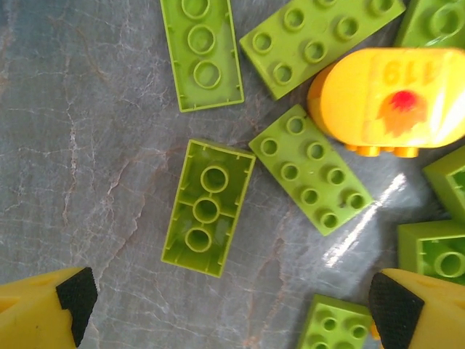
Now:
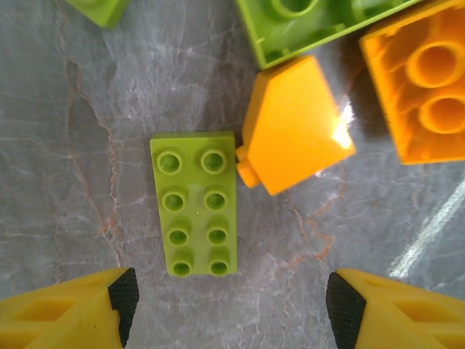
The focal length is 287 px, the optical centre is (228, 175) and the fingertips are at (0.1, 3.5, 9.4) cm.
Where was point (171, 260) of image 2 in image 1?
out of view
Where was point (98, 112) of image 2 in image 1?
[283, 270]
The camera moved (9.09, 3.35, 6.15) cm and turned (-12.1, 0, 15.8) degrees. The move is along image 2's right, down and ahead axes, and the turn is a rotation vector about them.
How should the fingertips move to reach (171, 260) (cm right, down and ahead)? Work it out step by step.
Same point in image 1: out of view, so can't triangulate
Depth ≈ 12.5 cm
Right of the camera = (x - centre x) * depth / focal length = (171 - 228) * 12.5 / 287 = -2.5 cm
Down from the camera = (y - centre y) * depth / focal length = (260 - 175) * 12.5 / 287 = 3.7 cm
From the fingertips = (right, down, depth) - fingertips = (-2.5, 3.7, 12.5) - (0.1, 3.5, 9.4) = (-2.6, 0.2, 3.1) cm
Between the fingers? no
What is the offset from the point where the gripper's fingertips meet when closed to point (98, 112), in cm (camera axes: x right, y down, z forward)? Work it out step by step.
Same point in image 1: (283, 270)
Lens distortion: small
With the camera's turn undone = (283, 270) rotated by (12.1, 0, -15.8) degrees = (296, 189)
Parallax in x = 296 - 98 = 198 px
Pixels from centre = 296 - 228 = 68 px
Depth = (focal length * move right - pixels from centre * move ahead) / parallax = (287 * 9.09 - 68 * 6.15) / 198 = (2608.83 - 418.2) / 198 = 2190.63 / 198 = 11.1 cm
Right of the camera = (x - centre x) * depth / focal length = (98 - 228) * 11.1 / 287 = -5.0 cm
Down from the camera = (y - centre y) * depth / focal length = (112 - 175) * 11.1 / 287 = -2.4 cm
From the fingertips = (right, down, depth) - fingertips = (-5.0, -2.4, 11.1) - (0.1, 3.5, 9.4) = (-5.1, -5.9, 1.7) cm
Between the fingers? no
